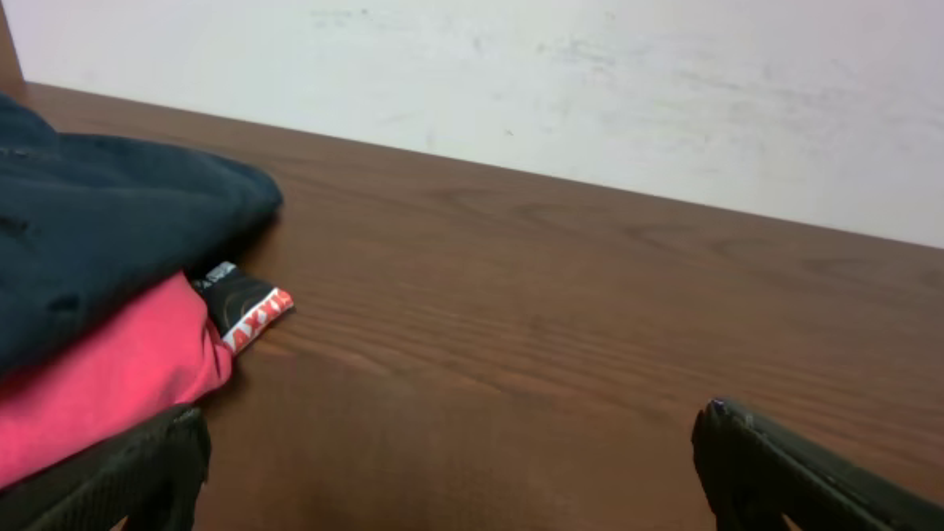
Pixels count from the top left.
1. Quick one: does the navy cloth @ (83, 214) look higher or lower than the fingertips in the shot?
higher
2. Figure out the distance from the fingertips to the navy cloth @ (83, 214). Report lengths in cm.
22.2 cm
